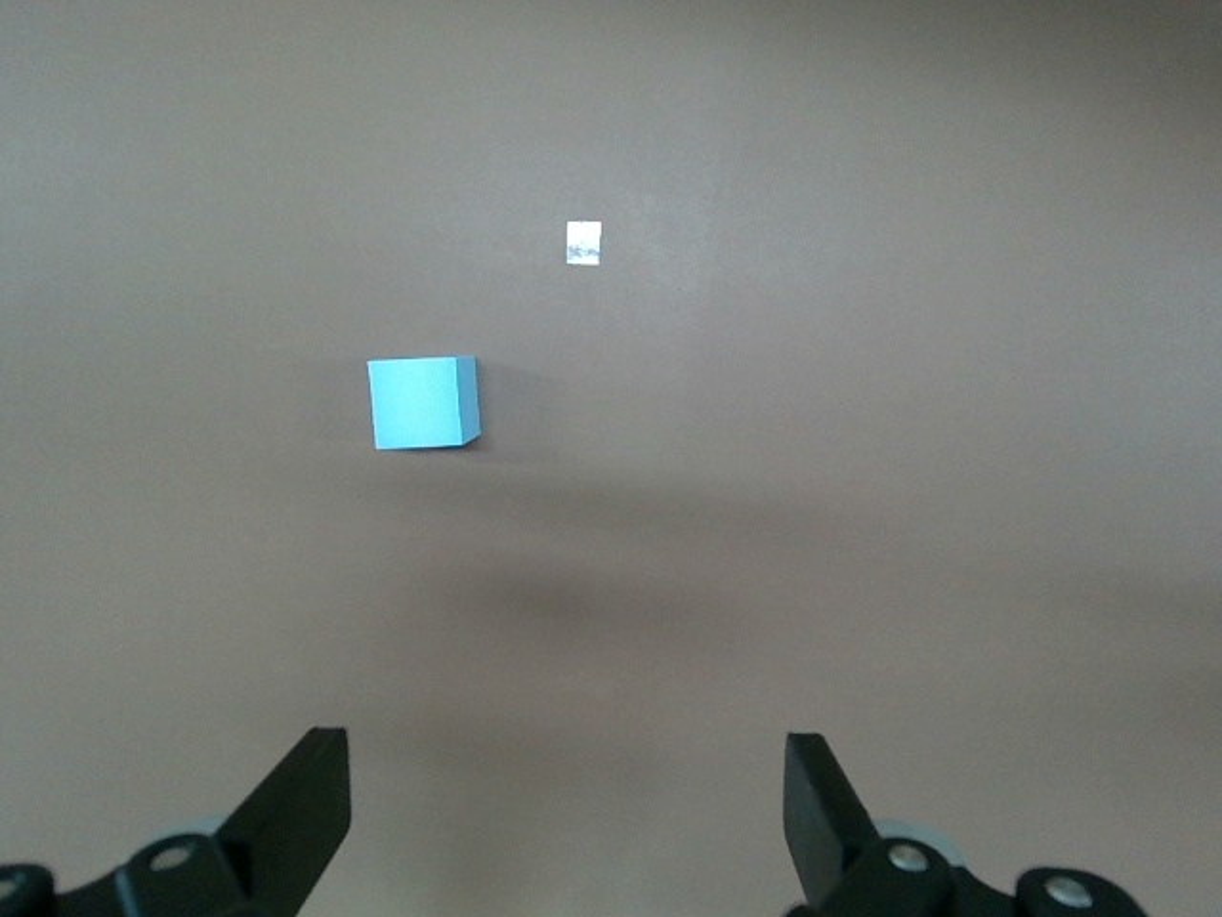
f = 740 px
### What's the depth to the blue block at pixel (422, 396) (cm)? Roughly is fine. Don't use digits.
fifty centimetres

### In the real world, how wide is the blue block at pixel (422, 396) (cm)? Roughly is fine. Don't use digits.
seven centimetres

